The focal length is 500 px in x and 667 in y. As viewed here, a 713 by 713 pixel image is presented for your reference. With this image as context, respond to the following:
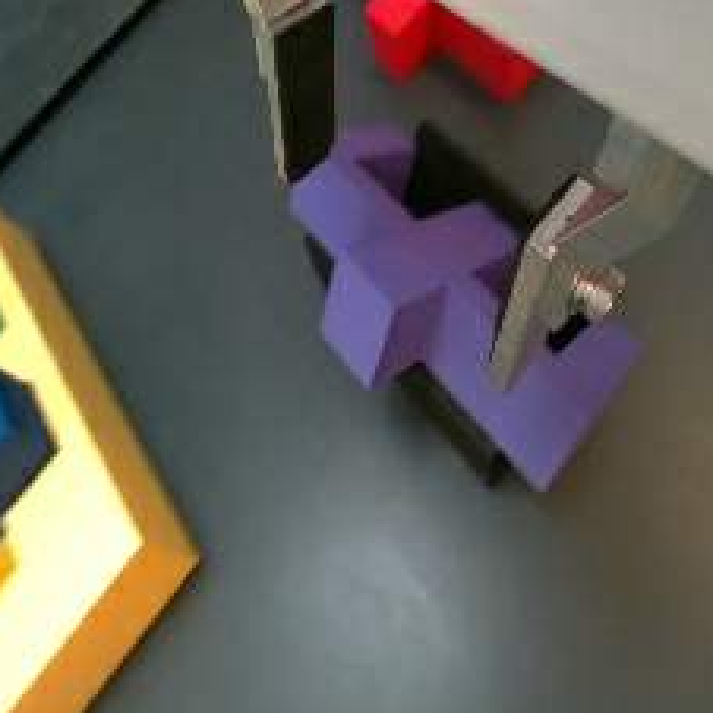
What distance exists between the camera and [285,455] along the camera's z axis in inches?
10.56

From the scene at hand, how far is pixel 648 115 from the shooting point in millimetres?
62

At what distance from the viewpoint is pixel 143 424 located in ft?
0.965

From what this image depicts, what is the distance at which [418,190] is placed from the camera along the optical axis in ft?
0.907

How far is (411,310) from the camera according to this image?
0.182 meters

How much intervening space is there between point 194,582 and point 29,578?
0.073 metres

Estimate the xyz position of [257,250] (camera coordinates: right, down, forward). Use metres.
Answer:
(-0.063, -0.050, 0.313)

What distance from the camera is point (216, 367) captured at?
0.294 metres

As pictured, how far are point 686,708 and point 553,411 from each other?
0.373ft

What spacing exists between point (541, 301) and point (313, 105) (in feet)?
0.284

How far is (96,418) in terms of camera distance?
0.842 ft

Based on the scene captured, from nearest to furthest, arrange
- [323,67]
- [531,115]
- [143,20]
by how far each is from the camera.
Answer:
1. [323,67]
2. [531,115]
3. [143,20]

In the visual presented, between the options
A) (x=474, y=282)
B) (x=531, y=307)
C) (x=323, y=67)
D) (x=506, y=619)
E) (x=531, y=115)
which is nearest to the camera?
(x=531, y=307)

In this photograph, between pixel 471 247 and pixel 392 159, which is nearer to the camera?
pixel 471 247

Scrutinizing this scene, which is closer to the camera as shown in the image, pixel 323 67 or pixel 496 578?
pixel 323 67

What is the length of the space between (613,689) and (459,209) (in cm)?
17.1

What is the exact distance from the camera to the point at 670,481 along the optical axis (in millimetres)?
222

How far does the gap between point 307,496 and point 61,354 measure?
0.146 metres

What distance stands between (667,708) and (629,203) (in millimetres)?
185

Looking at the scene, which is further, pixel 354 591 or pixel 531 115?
pixel 531 115

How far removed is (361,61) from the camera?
13.39 inches

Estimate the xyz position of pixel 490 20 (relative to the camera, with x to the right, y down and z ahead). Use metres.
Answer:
(0.020, -0.038, 0.073)

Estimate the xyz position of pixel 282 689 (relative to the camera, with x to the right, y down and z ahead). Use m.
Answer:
(-0.035, 0.118, 0.234)
